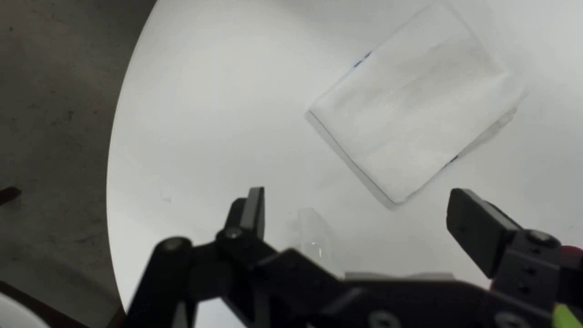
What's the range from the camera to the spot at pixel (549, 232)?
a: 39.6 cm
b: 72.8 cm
a: 39.6 cm
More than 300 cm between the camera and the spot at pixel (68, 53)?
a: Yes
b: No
b: No
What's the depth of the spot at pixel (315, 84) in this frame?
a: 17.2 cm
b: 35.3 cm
b: 35.3 cm
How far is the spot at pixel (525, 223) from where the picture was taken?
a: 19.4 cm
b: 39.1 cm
b: 39.1 cm
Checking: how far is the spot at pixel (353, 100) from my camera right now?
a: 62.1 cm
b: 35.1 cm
b: 35.1 cm
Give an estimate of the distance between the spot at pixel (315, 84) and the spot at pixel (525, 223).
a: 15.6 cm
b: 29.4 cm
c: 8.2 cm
b: 29.4 cm
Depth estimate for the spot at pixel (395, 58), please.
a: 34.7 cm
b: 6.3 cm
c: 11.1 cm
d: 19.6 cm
a: 34.7 cm
